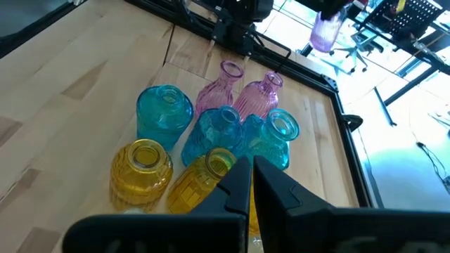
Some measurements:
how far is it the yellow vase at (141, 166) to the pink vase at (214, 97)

180 millimeters

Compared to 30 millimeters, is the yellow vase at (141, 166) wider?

yes

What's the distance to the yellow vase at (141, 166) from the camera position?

212 millimeters

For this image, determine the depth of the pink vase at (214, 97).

361 millimeters

